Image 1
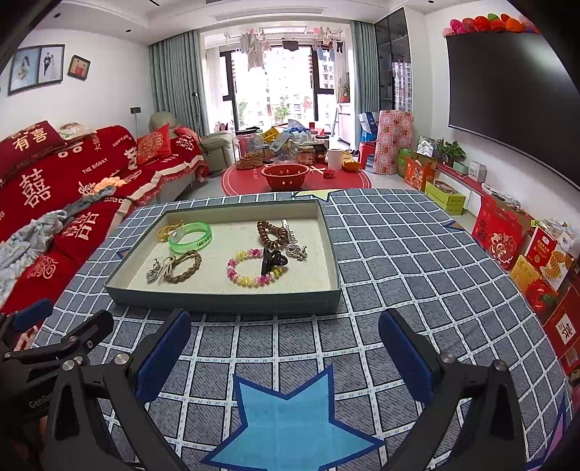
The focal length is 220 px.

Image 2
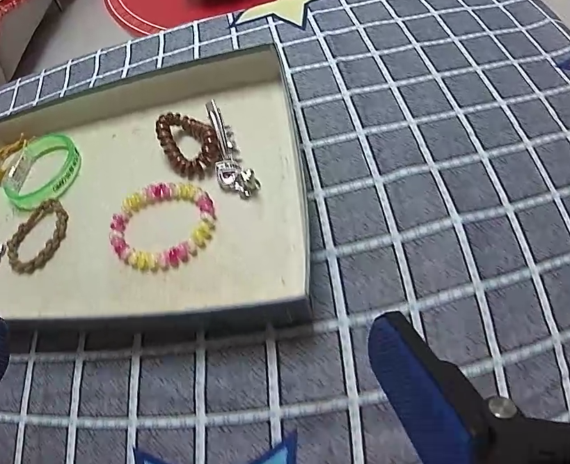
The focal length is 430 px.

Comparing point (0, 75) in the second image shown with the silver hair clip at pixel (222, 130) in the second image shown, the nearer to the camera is the silver hair clip at pixel (222, 130) in the second image shown.
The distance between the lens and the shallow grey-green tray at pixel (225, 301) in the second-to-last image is 0.211 metres.
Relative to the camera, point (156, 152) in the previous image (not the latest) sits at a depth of 1.744 metres.
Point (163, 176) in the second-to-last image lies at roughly 1.414 metres from the camera.
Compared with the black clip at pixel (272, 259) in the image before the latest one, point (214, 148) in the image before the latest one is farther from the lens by 1.968 metres.
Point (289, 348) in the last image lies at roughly 0.224 metres from the camera.
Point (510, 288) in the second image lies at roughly 0.219 metres from the camera.
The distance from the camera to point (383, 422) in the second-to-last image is 0.122 metres.
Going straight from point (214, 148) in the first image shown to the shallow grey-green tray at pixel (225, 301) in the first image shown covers 2.445 metres.
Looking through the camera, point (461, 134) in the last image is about 0.280 metres away.
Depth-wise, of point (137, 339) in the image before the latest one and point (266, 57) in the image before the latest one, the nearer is point (137, 339) in the image before the latest one.
